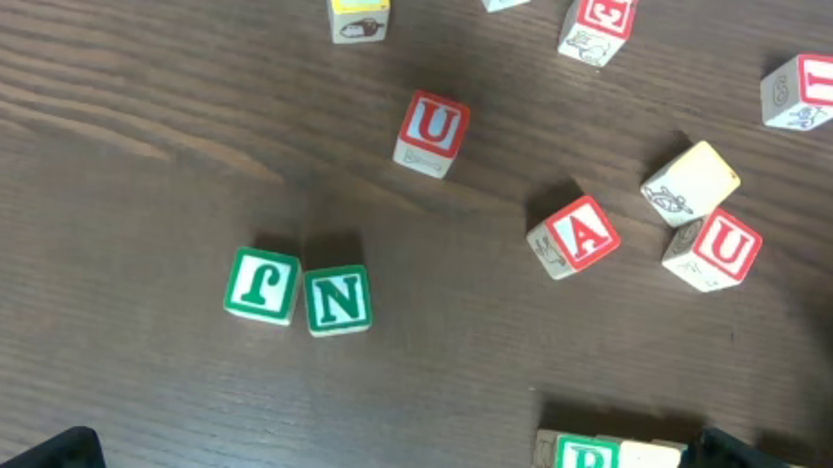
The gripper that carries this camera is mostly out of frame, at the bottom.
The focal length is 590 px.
> How far laterally do the gripper fingers have to travel to be aligned with the green-faced cube at column 264, row 274, in millimetres? Digits only. Use signs: + is right.
-56
> how far in front of the tool tip is the green-edged cube at column 336, row 287, along the approach
I need it in millimetres. Digits only.
169
> I need to line up with the green-edged cube at column 336, row 287. How far sideways, in millimetres? Digits only. Count right as positive.
-23
> How far must I push the gripper forward so the fingertips line up with the green-faced cube at column 264, row 274, in millimetres? Digits only.
170
